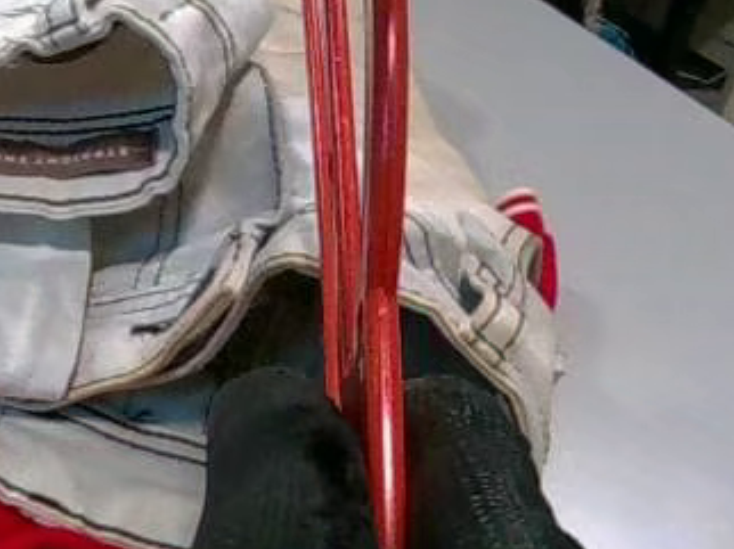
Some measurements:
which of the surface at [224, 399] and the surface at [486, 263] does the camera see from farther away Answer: The surface at [486, 263].
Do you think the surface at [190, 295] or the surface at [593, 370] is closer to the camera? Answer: The surface at [190, 295].
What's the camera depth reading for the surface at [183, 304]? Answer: 21.8 cm.
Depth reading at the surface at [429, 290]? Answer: 19.8 cm.
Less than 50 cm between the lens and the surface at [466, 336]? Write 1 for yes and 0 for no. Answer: 1
